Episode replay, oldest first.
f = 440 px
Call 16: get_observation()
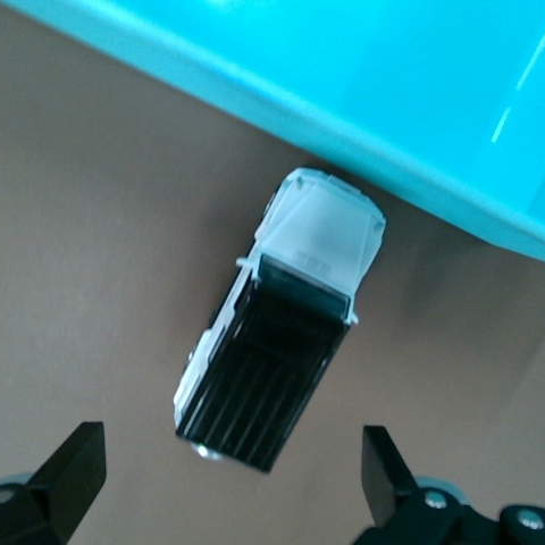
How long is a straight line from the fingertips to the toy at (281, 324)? 0.044 m
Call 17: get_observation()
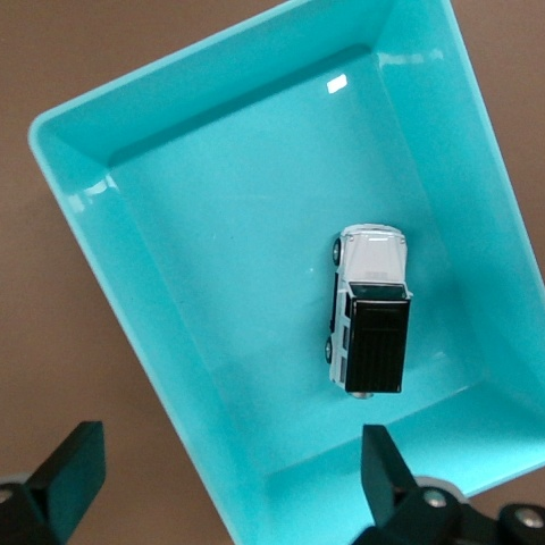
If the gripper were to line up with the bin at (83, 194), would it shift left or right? Left
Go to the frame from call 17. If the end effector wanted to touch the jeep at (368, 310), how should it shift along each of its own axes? Right by 0.084 m, up by 0.017 m and forward by 0.149 m
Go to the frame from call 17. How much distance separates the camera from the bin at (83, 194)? 0.276 m
